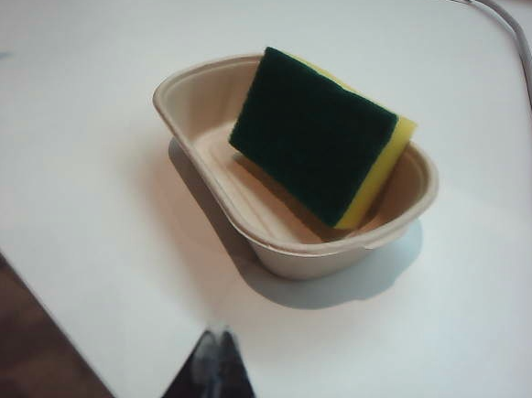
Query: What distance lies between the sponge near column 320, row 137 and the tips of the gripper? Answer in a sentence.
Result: The separation between the fingertips and the sponge near column 320, row 137 measures 0.162 meters.
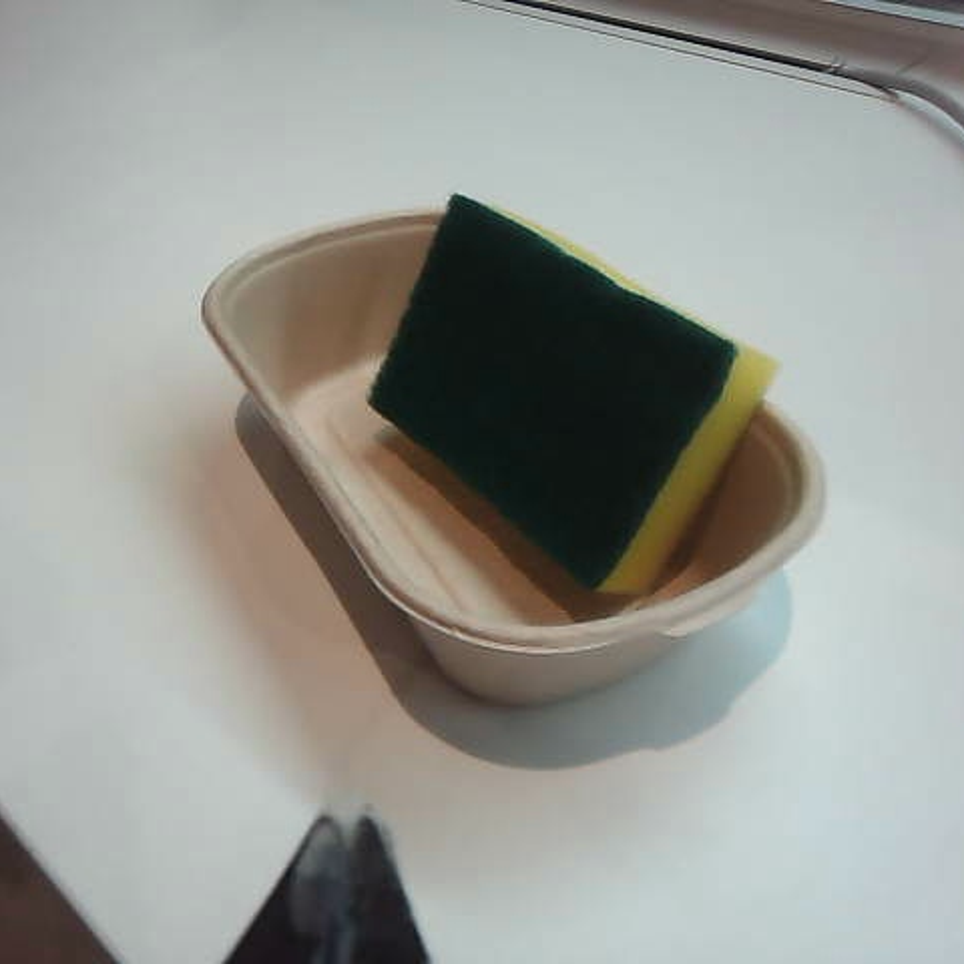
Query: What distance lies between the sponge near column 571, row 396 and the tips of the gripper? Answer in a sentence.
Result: The separation between the fingertips and the sponge near column 571, row 396 measures 0.161 meters.
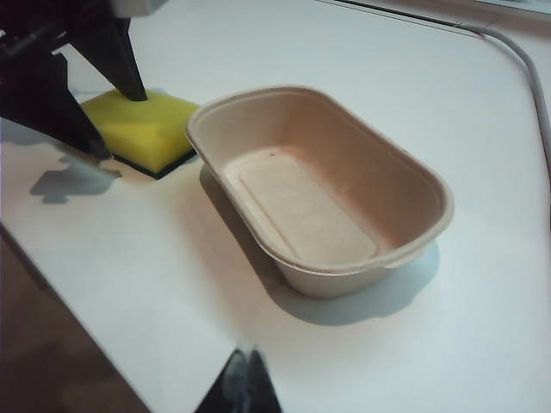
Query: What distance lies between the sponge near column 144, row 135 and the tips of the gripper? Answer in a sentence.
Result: The separation between the fingertips and the sponge near column 144, row 135 measures 0.247 meters.
